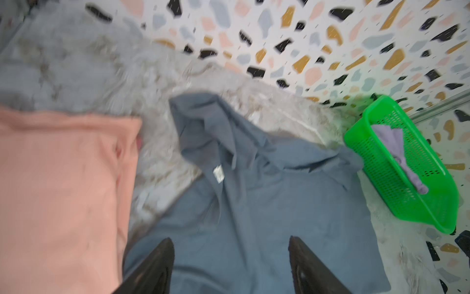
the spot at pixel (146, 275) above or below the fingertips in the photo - below
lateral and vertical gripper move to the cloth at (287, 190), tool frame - 13.8 cm to the right; 16.5 cm down
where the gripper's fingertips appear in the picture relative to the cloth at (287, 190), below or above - below
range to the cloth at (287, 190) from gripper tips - 33.1 cm
